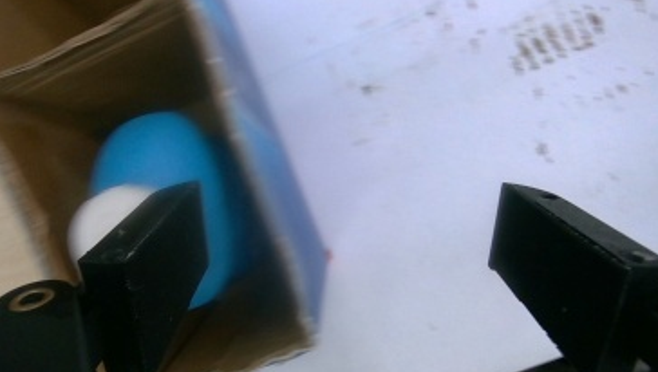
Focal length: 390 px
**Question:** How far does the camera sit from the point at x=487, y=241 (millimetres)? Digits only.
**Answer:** 317

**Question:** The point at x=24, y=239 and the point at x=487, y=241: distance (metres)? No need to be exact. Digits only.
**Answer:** 0.40

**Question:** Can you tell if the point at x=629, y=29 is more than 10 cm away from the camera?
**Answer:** Yes.

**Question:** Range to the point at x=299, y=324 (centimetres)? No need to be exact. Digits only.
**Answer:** 16

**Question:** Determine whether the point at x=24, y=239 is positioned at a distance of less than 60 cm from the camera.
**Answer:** Yes.

